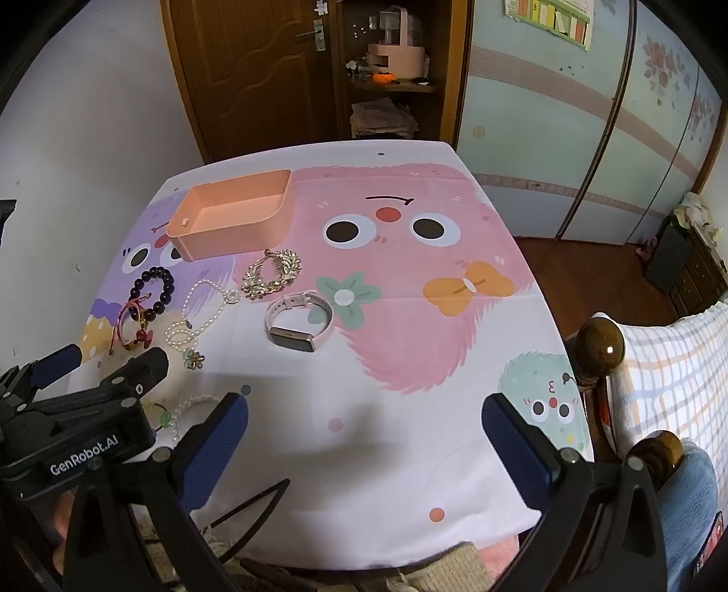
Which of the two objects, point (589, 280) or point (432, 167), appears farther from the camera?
point (589, 280)

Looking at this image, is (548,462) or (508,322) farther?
(508,322)

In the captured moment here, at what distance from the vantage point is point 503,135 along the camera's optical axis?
2.633 feet

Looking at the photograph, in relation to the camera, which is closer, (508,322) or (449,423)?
(449,423)

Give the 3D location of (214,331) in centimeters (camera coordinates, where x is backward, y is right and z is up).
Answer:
(-27.0, -16.2, -1.9)

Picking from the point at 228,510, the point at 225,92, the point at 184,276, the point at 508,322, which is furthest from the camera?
the point at 225,92

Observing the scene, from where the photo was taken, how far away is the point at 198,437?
74 millimetres

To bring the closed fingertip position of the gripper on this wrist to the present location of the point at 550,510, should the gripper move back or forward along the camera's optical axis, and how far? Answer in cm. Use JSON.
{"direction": "back", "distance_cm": 8.5}

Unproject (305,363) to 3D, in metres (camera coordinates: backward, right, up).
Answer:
(-0.250, -0.054, -0.046)

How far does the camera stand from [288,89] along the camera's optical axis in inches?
42.57

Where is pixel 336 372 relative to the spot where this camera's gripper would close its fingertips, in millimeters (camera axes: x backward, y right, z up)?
(-116, -26, -16)

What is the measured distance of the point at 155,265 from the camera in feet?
1.084

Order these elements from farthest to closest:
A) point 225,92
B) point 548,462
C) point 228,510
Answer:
point 225,92 > point 228,510 > point 548,462

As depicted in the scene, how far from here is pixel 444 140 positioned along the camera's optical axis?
826 mm

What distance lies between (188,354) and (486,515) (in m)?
0.328

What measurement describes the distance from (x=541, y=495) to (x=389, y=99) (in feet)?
5.161

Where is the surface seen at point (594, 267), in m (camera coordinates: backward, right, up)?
(-1.212, 1.350, 0.269)

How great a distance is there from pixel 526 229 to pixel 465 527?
1440mm

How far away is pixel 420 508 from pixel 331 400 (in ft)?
0.396

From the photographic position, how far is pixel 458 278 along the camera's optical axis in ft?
0.988

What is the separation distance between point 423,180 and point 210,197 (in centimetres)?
34.9

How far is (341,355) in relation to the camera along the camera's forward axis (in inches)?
10.01

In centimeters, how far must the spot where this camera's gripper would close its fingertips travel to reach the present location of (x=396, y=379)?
11.7

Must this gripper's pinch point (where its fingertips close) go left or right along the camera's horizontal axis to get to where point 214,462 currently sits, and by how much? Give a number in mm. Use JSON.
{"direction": "left", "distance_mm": 53}

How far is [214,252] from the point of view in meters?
0.318

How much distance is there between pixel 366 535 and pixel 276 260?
30.2 cm

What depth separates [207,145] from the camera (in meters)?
1.260
